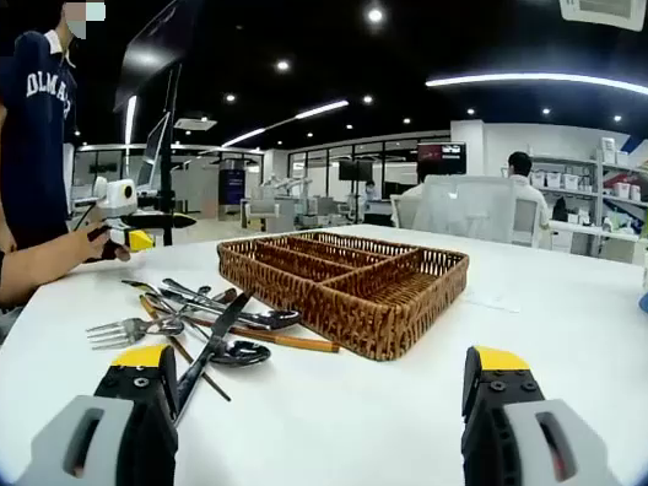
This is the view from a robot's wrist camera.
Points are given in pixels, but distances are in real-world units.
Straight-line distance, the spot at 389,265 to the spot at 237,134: 218.5 inches.
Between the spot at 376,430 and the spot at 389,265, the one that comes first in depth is the spot at 376,430.
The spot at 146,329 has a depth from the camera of 8.2 inches.
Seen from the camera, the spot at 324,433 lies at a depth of 5.2 inches.
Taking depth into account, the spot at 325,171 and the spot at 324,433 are 220.0 inches apart.
